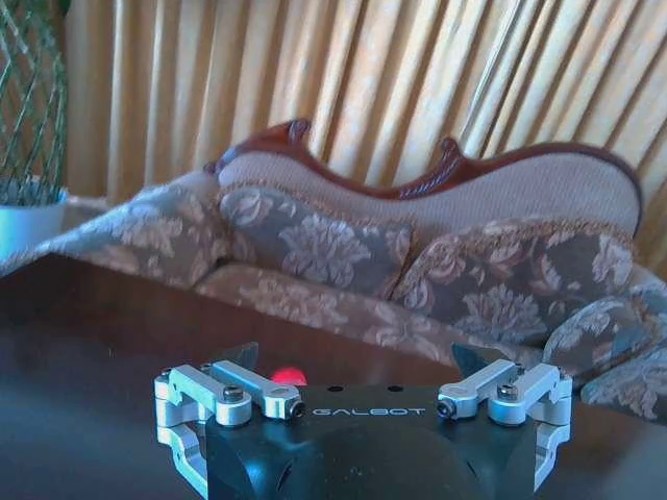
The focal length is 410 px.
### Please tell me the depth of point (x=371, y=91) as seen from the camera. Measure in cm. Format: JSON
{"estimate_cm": 196.7}

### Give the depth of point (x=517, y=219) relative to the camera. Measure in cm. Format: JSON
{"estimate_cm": 142.3}

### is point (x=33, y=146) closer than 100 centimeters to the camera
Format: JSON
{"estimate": false}

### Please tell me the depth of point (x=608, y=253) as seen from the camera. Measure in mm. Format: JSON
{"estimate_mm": 1340}

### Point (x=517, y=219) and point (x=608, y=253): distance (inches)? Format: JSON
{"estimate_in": 11.9}

